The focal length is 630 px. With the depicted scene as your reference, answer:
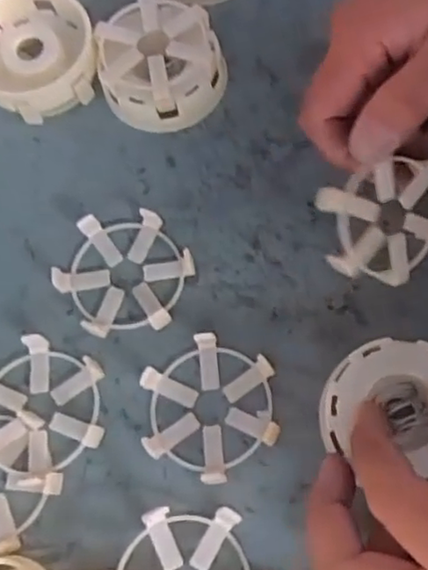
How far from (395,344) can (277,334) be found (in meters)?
0.057

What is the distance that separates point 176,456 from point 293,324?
0.266 ft

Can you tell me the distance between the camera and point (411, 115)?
250mm

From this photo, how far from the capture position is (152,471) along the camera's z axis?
286 millimetres

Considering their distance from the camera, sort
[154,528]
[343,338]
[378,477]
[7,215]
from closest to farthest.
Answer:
[378,477]
[154,528]
[343,338]
[7,215]

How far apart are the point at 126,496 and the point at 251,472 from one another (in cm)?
5.6

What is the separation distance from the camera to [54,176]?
1.107ft

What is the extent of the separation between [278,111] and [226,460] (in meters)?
0.181

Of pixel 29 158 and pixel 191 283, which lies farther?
pixel 29 158

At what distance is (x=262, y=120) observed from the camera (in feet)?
1.092

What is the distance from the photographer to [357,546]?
223 mm

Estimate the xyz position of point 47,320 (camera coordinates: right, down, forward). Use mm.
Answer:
(-81, 17, 315)

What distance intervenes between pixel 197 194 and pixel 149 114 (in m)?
0.049

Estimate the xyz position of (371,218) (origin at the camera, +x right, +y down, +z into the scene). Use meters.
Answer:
(0.070, -0.030, 0.272)

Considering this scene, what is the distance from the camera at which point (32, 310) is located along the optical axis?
31.8 centimetres

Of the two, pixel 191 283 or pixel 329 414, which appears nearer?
pixel 329 414

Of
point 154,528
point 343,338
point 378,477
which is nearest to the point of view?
point 378,477

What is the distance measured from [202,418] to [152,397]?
0.083 ft

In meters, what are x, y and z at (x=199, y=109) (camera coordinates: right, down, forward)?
(-0.007, -0.094, 0.333)

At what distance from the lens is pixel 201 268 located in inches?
12.28

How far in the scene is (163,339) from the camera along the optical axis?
0.303 metres

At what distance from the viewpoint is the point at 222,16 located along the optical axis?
1.177ft

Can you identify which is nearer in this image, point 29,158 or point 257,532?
point 257,532
